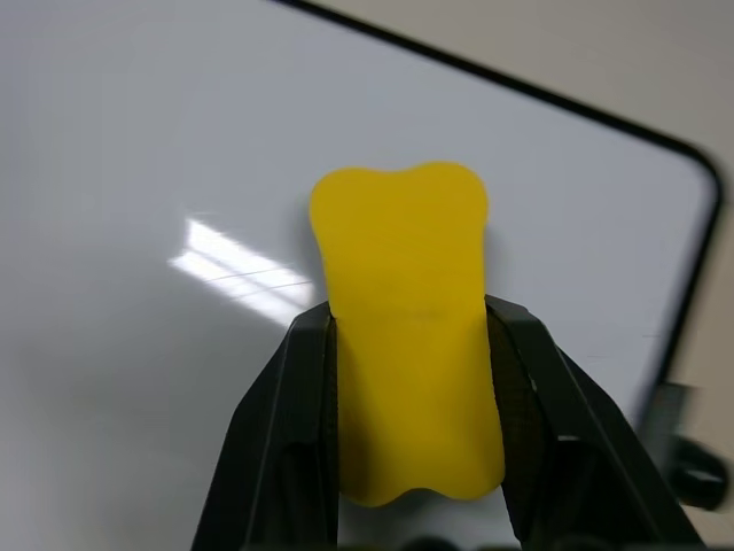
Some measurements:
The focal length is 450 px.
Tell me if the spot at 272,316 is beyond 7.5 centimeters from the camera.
Yes
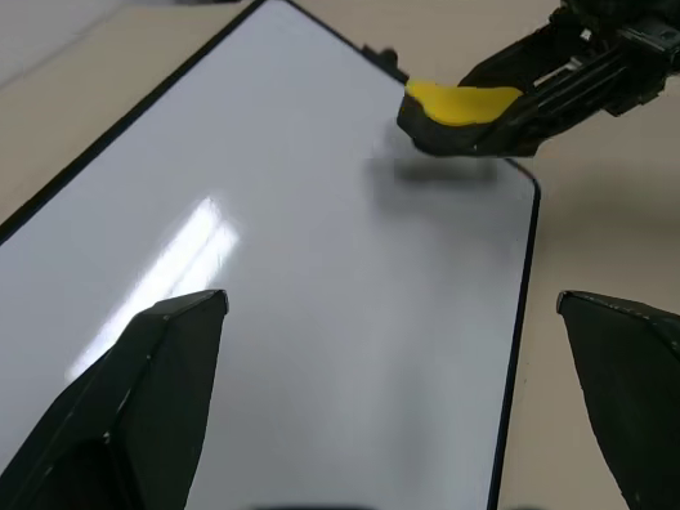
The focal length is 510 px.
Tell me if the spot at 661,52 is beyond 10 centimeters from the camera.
Yes
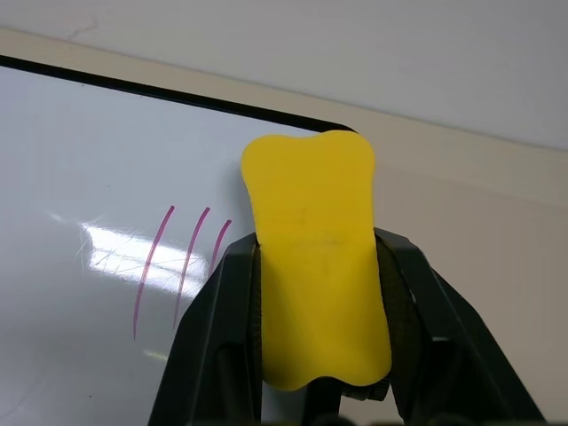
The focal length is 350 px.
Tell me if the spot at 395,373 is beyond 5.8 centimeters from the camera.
Yes
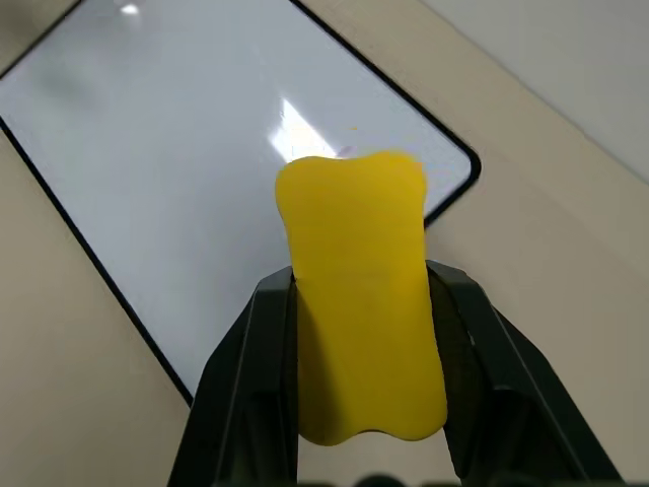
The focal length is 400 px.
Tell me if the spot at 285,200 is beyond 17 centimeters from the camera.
No
